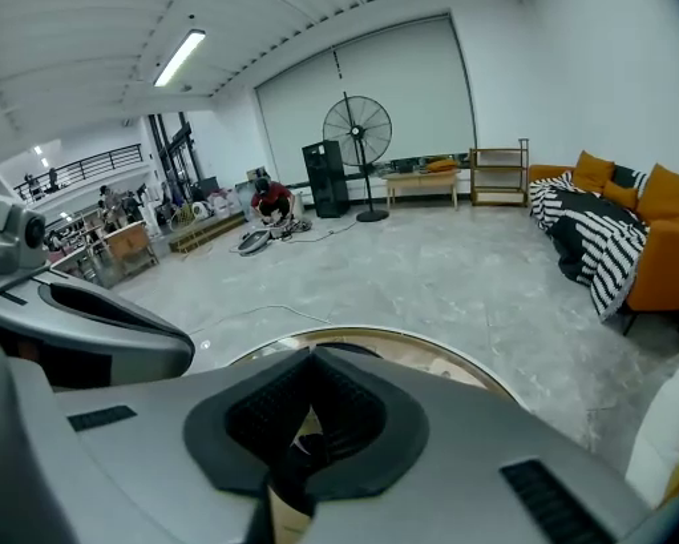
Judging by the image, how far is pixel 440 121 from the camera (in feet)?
7.037

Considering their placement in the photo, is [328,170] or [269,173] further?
[269,173]

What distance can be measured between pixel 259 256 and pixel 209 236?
5.924 feet

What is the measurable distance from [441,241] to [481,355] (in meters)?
1.087

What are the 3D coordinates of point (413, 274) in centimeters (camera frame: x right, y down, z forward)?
(49.1, 2.2, 131.2)

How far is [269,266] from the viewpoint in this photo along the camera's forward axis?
1789 mm

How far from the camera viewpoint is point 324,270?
155.5 cm

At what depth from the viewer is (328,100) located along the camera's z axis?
2477 millimetres

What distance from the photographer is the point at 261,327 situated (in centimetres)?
112.3

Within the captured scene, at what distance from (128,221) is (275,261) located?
4982mm

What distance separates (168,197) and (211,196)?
4286mm

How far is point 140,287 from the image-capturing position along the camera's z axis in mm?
1891

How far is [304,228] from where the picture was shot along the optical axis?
98.90 inches

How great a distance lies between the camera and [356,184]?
9.630 ft

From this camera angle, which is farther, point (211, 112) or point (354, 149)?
point (211, 112)

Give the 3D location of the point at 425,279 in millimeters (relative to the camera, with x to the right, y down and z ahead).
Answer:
(545, 56, 1245)

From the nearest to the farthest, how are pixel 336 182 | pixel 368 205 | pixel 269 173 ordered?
pixel 336 182 → pixel 368 205 → pixel 269 173

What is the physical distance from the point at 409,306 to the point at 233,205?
4.104 meters

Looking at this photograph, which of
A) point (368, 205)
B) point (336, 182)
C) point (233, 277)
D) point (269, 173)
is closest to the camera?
point (233, 277)

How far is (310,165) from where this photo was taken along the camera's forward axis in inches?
96.12

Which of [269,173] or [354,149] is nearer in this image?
[354,149]

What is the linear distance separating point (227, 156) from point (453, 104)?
4.363 metres

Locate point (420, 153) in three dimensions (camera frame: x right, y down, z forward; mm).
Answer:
(1192, -1640, 2506)
